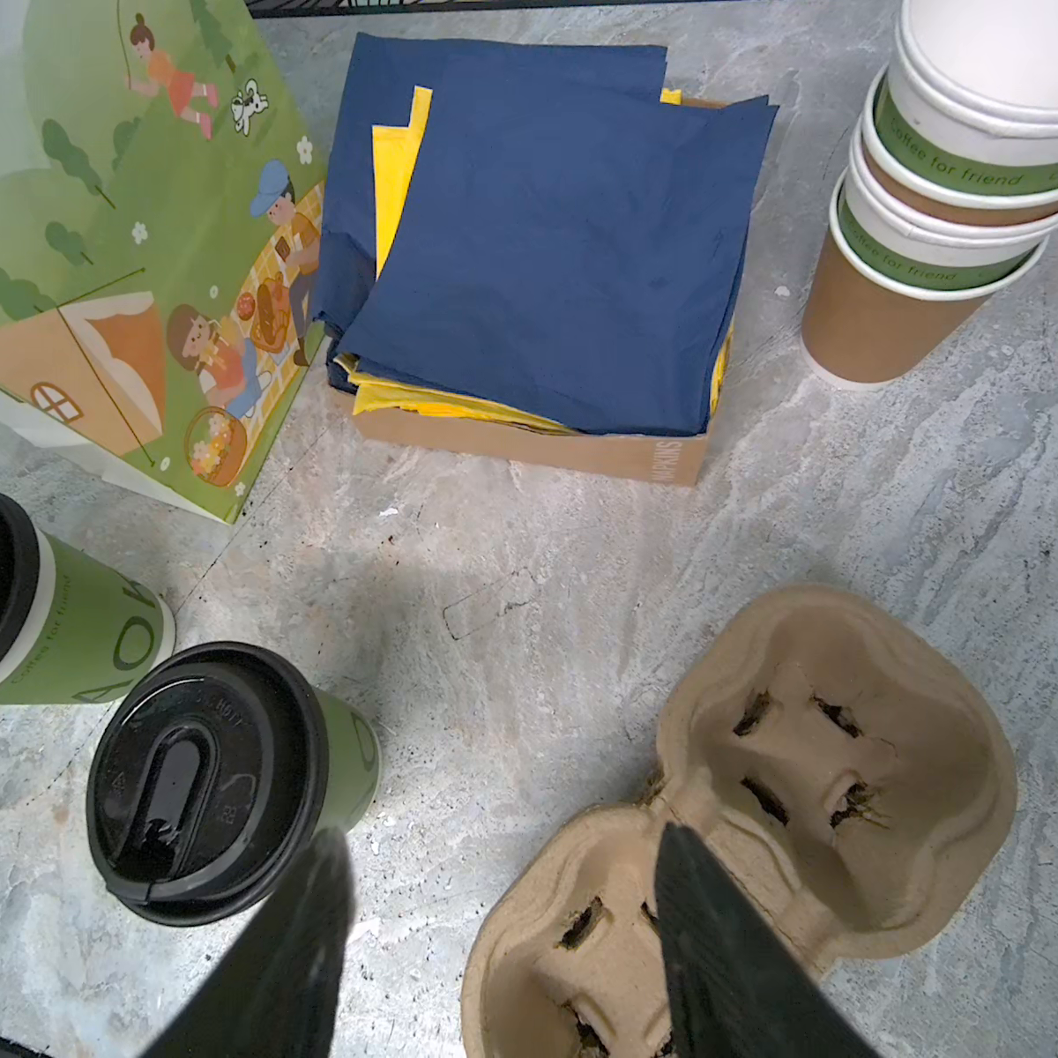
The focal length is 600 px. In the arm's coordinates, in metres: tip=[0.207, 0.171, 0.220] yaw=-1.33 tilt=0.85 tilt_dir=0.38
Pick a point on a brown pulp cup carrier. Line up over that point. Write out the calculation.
Brown pulp cup carrier: pixel (949, 780)
Spot straight below the gripper: (566, 796)
Gap right in the picture ~ 0.144 m
Gap up in the picture ~ 0.007 m
Picture right, in the arm's axes = (cos(yaw), sin(yaw)) = (cos(-1.33), sin(-1.33)) = (0.238, -0.971)
Picture up, in the arm's axes = (-sin(yaw), cos(yaw)) = (0.971, 0.238)
Move = gap right * picture right + gap up * picture up = 0.144 * (0.238, -0.971) + 0.007 * (0.971, 0.238) = (0.041, -0.138) m
New position = tip + move = (0.207, 0.171) + (0.041, -0.138) = (0.248, 0.033) m
Distance to move = sqrt(0.041**2 + (-0.138)**2) = 0.144 m
Lined up to begin with (within 0.02 m)? 0.144 >= 0.02, so no
